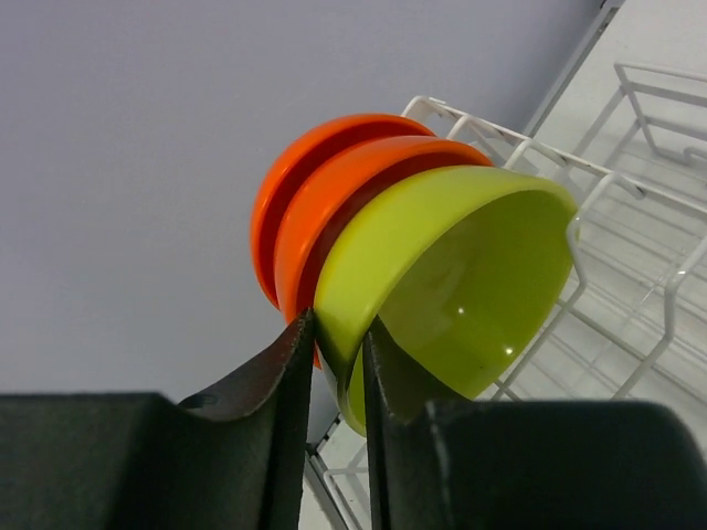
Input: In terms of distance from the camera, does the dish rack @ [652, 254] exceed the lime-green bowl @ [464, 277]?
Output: Yes
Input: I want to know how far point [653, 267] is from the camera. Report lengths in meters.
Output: 0.361 m
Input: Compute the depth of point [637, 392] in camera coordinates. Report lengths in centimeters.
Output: 34.6 cm
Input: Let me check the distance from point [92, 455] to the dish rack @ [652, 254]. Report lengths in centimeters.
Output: 42.8 cm
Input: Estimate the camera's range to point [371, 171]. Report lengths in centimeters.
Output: 14.5 cm
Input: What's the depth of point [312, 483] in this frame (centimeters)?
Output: 55.6 cm
